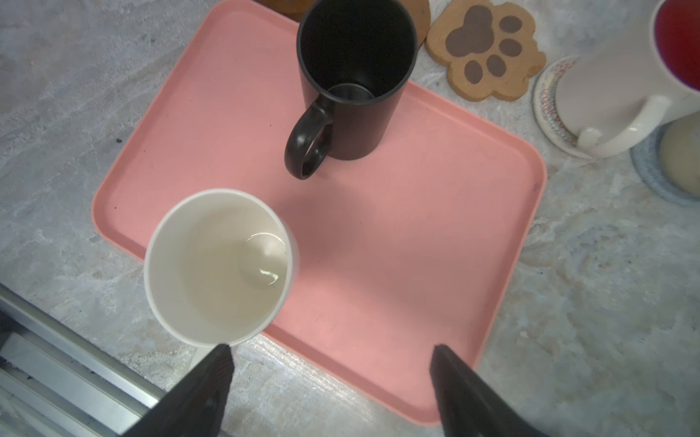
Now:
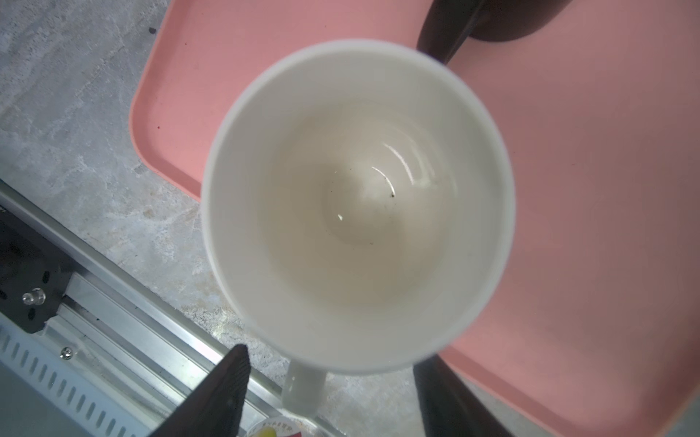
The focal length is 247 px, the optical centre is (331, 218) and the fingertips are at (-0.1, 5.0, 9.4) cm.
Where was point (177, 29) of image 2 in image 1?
[140, 141]
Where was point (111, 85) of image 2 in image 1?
[78, 176]
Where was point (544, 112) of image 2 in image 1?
[375, 201]
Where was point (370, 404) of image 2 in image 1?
[277, 420]
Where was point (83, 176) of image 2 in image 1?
[39, 246]
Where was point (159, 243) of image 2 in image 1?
[104, 299]
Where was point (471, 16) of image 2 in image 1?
[308, 149]
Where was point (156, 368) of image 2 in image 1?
[85, 418]
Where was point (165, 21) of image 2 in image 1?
[132, 136]
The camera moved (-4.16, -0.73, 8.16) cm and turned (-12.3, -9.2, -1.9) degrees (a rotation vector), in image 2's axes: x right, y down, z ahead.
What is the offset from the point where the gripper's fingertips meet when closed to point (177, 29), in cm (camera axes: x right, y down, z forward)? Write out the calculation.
Match in image 1: (140, 141)
Lens distortion: small
Corrected for the turn = (140, 141) rotated by (12.3, 9.2, 1.9) degrees = (186, 84)
Disparity in y = 84 - 29 = 55 px
Pixels from centre = 84 - 218 = -134 px
Depth = (focal length * move down - pixels from centre * move ahead) / disparity = (247 * (-0.73) - (-134) * 8.16) / 55 = (-180.31 - (-1093.44)) / 55 = 913.13 / 55 = 16.6 cm
Right of the camera: about -10.4 cm
Down from the camera: about -12.0 cm
Offset = (right, down, depth) - fingertips = (-10.4, -12.0, 16.6) - (-0.1, 5.0, 9.4) = (-10.3, -17.0, 7.2) cm
Is that point where the fingertips would close? no
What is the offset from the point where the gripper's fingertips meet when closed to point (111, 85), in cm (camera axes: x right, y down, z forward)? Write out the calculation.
Match in image 1: (78, 176)
Lens distortion: small, but non-square pixels can throw off triangulation
Depth: about 19.0 cm
Right of the camera: about -17.0 cm
Down from the camera: about -9.7 cm
Offset = (right, down, depth) - fingertips = (-17.0, -9.7, 19.0) - (-0.1, 5.0, 9.4) = (-16.9, -14.7, 9.6) cm
Is that point where the fingertips would close? no
